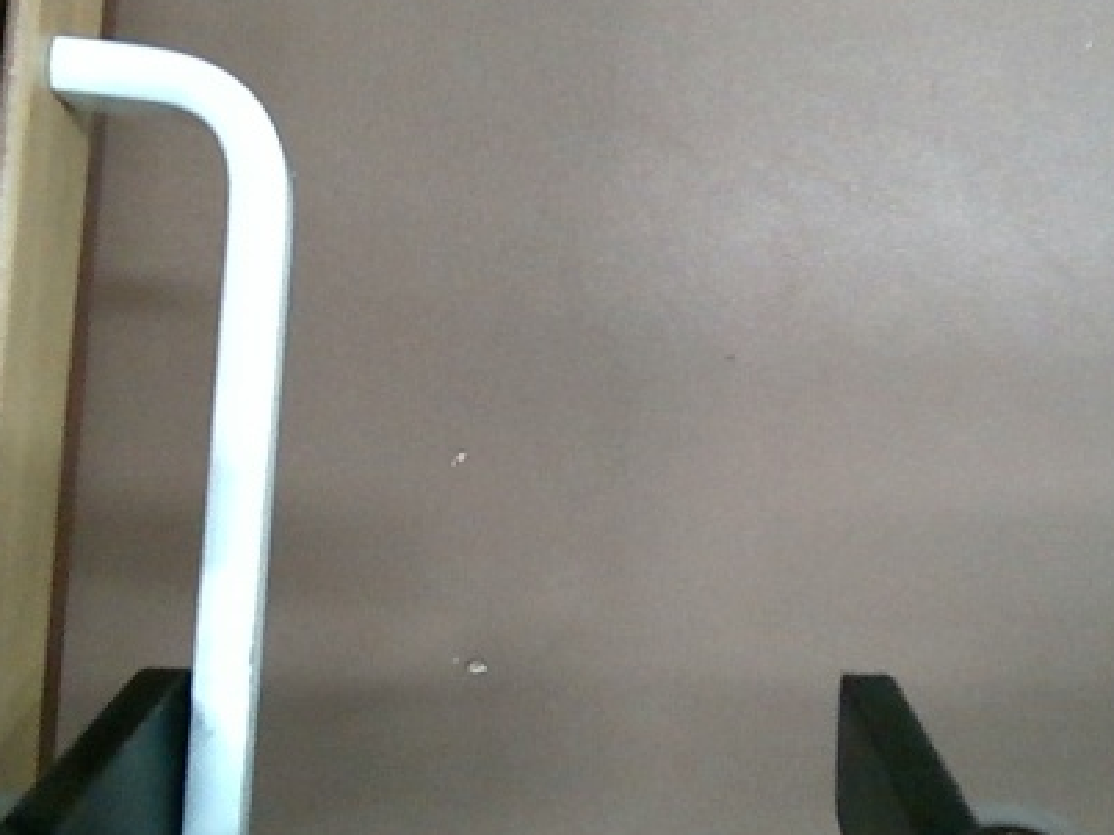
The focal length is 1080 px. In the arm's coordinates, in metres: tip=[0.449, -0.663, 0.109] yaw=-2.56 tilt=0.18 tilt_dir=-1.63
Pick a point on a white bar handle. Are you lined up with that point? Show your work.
White bar handle: pixel (98, 76)
Spot straight below the gripper: (504, 585)
Gap right in the image ≈ -0.054 m
Gap up in the image ≈ 0.093 m
Image right, in the arm's axes = (cos(yaw), sin(yaw)) = (cos(-2.56), sin(-2.56)) = (-0.836, -0.549)
Image up, in the arm's axes = (-sin(yaw), cos(yaw)) = (0.549, -0.836)
Move = gap right × image right + gap up × image up = -0.054 × (-0.836, -0.549) + 0.093 × (0.549, -0.836) = (0.096, -0.048) m
Target = tip + move = (0.449, -0.663) + (0.096, -0.048) = (0.545, -0.711) m
Distance to move = √(0.096² + (-0.048)²) = 0.107 m
Lined up (within 0.02 m)? 0.107 ≥ 0.02, so no
